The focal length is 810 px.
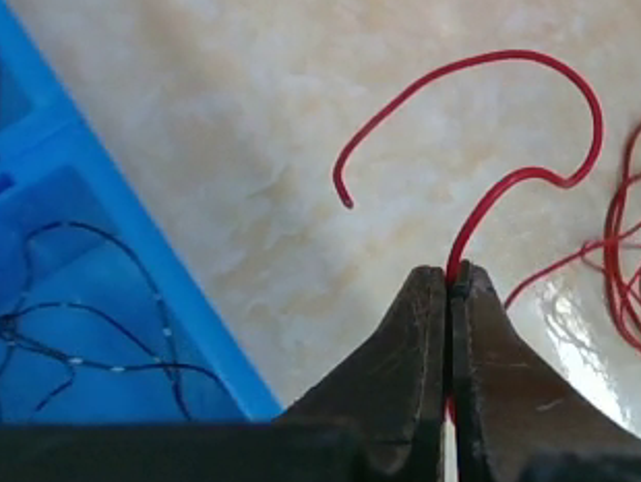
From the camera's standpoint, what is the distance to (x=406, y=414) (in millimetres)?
81

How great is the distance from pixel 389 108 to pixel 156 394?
0.180 m

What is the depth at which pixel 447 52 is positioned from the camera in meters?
0.431

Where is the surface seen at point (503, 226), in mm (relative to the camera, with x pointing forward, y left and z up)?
(414, -96, 7)

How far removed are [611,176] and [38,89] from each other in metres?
0.284

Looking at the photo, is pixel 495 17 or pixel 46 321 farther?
pixel 495 17

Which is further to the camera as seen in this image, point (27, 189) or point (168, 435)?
point (27, 189)

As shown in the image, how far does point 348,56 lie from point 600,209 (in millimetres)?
158

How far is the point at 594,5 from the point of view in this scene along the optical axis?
440mm

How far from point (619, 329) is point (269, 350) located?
6.98 inches

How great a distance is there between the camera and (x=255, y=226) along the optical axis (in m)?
0.410

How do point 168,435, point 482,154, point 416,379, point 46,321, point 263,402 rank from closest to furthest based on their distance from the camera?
1. point 168,435
2. point 416,379
3. point 263,402
4. point 46,321
5. point 482,154

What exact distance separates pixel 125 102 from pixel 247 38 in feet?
0.228

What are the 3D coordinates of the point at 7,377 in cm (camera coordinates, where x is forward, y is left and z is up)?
(39.1, 13.8, -6.0)

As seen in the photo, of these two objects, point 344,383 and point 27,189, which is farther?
point 27,189

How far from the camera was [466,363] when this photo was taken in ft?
0.319

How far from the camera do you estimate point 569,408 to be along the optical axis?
0.270 feet

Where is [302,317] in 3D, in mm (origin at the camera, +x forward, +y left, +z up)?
(403, 7, -37)

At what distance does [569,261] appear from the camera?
0.412 meters

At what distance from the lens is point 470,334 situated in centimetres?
10.7

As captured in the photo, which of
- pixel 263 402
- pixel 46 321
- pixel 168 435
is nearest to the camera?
pixel 168 435

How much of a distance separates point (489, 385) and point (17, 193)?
0.808 ft

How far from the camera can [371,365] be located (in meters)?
0.098
